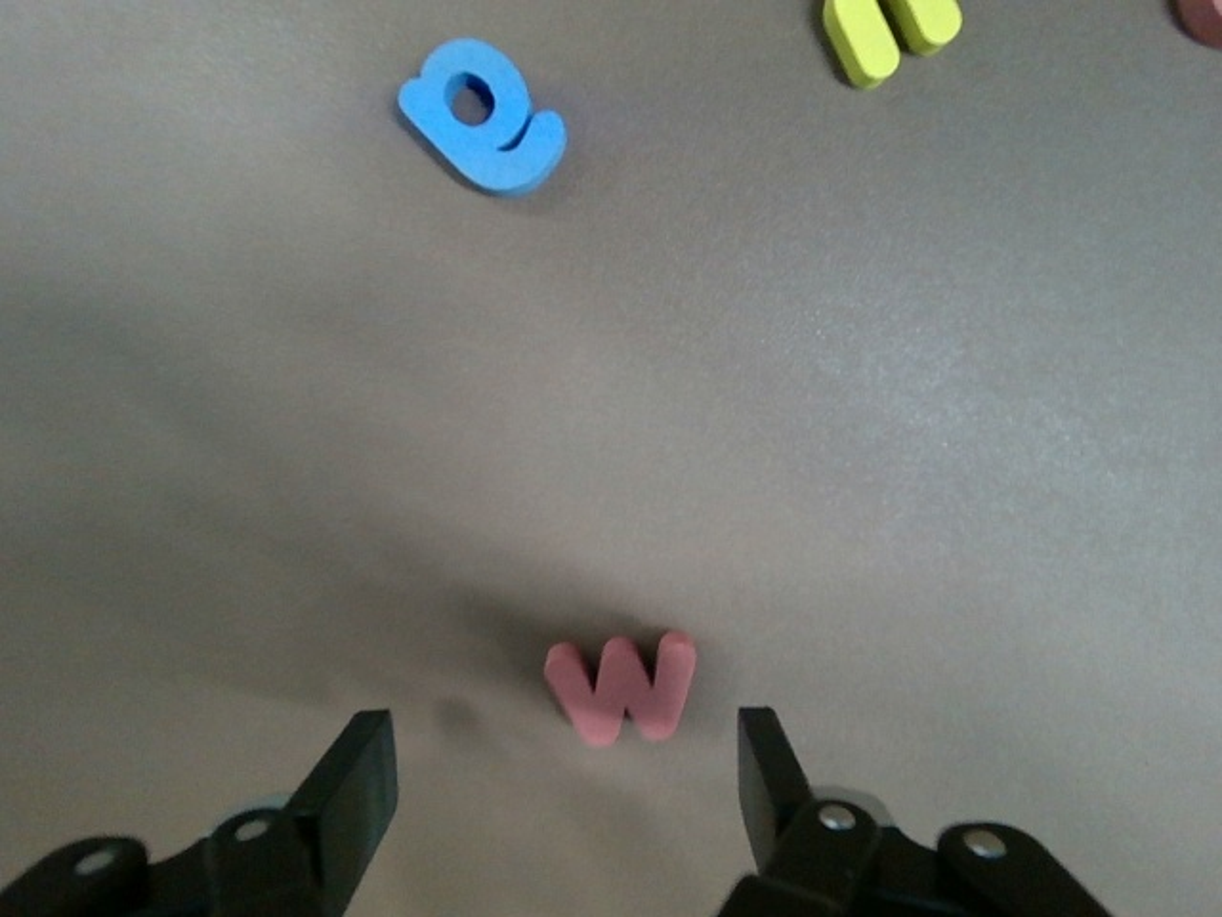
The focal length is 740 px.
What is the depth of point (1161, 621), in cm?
18.4
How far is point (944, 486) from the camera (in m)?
0.18
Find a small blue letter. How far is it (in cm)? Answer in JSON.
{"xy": [506, 153], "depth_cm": 16.0}
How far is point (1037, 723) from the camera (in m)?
0.19
